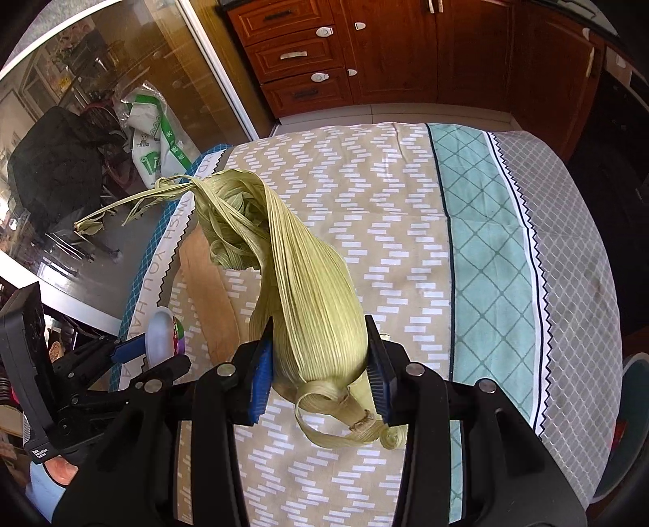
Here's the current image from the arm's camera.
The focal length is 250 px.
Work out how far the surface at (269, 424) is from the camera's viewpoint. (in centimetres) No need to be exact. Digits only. 16
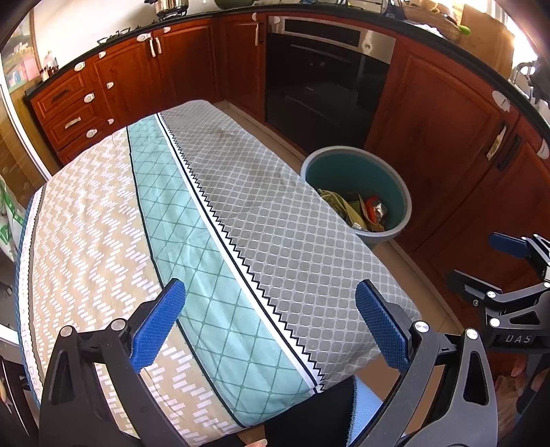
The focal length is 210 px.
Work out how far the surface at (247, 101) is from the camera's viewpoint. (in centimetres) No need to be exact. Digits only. 112
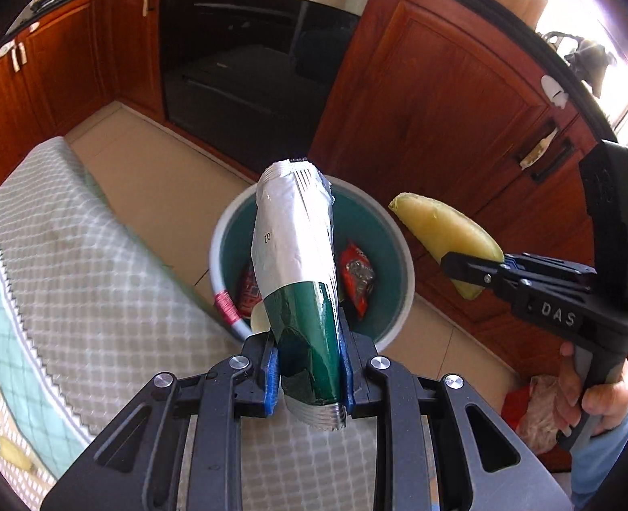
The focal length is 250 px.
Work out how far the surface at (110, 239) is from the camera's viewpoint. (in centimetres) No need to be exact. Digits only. 15
